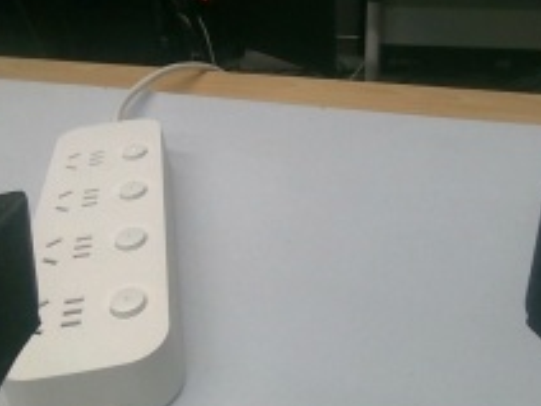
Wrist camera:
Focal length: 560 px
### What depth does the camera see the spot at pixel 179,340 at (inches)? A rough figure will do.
Approximately 9 in.

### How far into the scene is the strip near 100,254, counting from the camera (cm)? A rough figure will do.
Close to 25 cm.

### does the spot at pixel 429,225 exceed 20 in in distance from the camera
No.

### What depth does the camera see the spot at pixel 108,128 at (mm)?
About 353 mm from the camera.

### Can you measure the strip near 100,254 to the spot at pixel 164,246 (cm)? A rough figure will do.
Somewhere around 3 cm.

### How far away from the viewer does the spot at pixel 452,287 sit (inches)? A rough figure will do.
The camera is 11 in from the spot at pixel 452,287.

